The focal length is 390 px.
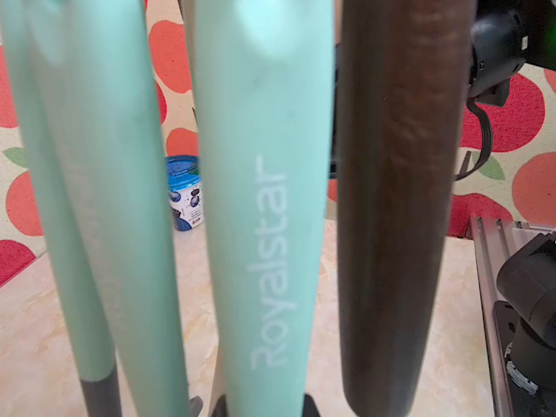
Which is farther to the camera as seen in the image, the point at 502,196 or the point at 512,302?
the point at 502,196

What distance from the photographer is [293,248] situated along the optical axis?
0.062 metres

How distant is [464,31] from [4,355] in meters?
0.629

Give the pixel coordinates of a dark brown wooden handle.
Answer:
(396,150)

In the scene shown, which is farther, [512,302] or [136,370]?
[512,302]

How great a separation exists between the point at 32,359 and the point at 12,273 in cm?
22.8

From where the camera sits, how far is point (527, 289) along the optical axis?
1.217 feet

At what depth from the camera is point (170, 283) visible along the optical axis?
7.3cm

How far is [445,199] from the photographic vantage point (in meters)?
0.063

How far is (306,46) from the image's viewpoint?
0.167 feet

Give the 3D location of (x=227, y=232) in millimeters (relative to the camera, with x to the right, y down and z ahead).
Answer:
(-8, 3, 61)

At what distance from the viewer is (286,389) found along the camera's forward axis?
7.2 cm

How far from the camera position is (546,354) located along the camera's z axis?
1.297ft

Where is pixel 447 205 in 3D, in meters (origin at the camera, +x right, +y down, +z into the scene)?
(0.027, -0.001, 0.064)

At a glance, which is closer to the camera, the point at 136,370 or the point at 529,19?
the point at 136,370

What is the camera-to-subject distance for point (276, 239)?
6.0 cm

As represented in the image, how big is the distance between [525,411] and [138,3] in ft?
1.613

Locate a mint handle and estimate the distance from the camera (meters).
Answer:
(261, 150), 0.054 meters

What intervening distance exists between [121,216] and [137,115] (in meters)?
0.015
